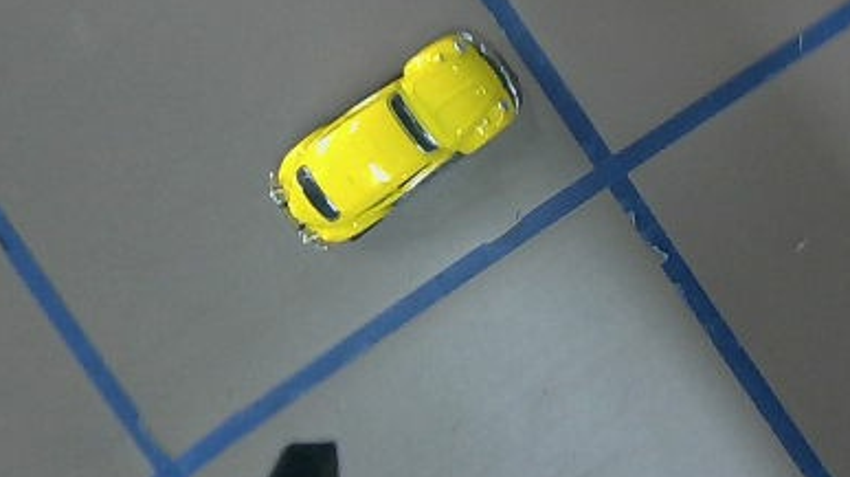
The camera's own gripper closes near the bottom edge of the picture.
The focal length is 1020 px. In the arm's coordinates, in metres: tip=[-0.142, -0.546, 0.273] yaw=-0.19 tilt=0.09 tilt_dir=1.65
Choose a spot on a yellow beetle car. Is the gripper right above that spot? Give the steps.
Yellow beetle car: pixel (453, 102)
Going straight down, the gripper lands at: (615, 215)
Offset right in the image ~ -0.066 m
Offset up in the image ~ 0.052 m
Image right, in the arm's axes = (cos(yaw), sin(yaw)) = (cos(-0.19), sin(-0.19)) = (0.982, -0.189)
Image up, in the arm's axes = (-sin(yaw), cos(yaw)) = (0.189, 0.982)
Move = offset right * image right + offset up * image up = -0.066 * (0.982, -0.189) + 0.052 * (0.189, 0.982) = (-0.055, 0.064) m
New position = tip + move = (-0.142, -0.546) + (-0.055, 0.064) = (-0.197, -0.482) m
Length of the move = sqrt((-0.055)**2 + 0.064**2) = 0.084 m
Lined up (within 0.02 m)? 0.084 >= 0.02, so no
